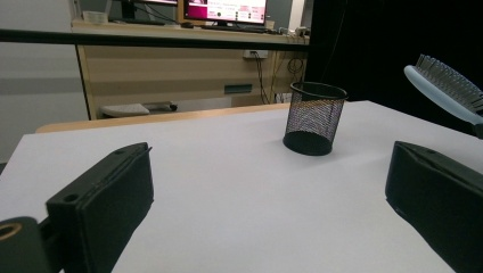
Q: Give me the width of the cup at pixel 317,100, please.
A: 74 millimetres
